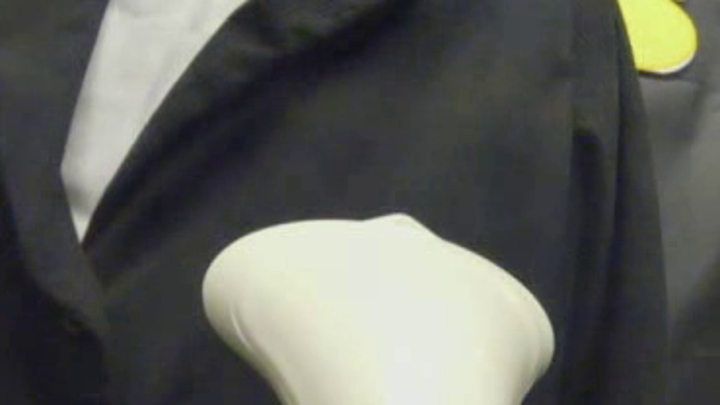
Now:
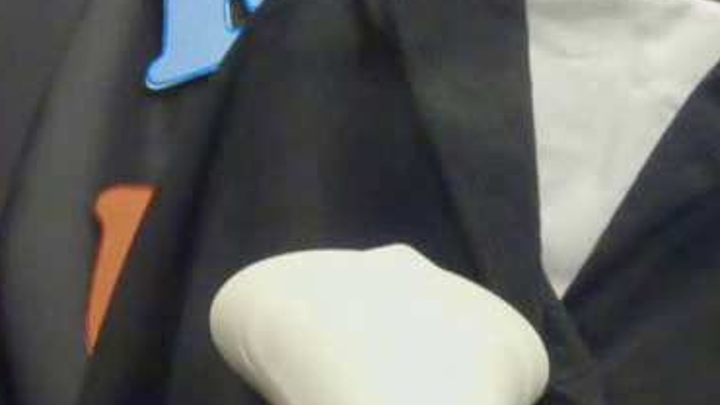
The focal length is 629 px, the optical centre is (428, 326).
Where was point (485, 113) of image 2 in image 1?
[35, 82]
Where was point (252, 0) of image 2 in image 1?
out of view
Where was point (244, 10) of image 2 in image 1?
out of view
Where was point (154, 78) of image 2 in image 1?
out of view
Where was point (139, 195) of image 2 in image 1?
out of view
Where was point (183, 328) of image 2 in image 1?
out of view
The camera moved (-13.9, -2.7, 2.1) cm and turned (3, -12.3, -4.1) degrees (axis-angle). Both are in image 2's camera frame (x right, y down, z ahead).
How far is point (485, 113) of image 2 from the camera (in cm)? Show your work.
Match in image 1: (35, 82)
Lens distortion: too large to triangulate
Depth: about 23.7 cm
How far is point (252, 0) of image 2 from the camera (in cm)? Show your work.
Match in image 1: out of view, so can't triangulate
Depth: about 72.0 cm
